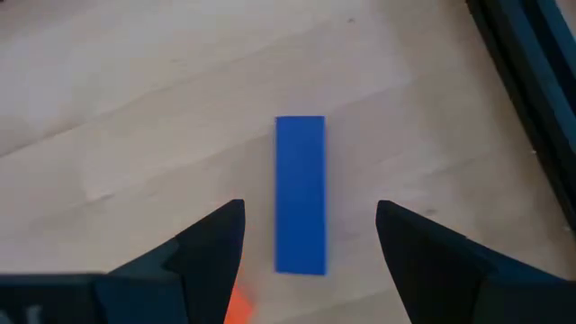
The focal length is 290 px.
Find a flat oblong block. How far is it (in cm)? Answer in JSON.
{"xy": [301, 194], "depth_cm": 12.6}
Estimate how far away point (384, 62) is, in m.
0.12
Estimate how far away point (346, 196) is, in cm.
12.2
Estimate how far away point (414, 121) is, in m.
0.12
